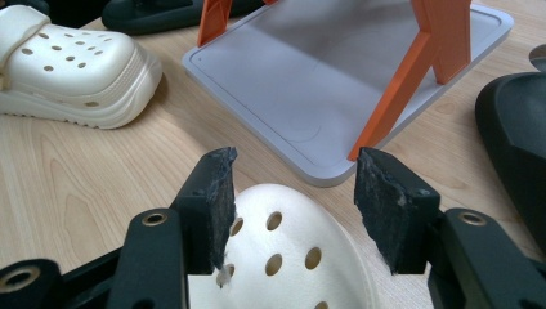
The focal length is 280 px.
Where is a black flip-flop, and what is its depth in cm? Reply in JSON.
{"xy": [510, 102], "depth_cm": 19.2}
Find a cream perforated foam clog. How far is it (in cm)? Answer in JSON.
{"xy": [80, 75], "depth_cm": 25.0}
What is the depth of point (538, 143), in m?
0.168
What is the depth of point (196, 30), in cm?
37.8
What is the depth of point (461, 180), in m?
0.193
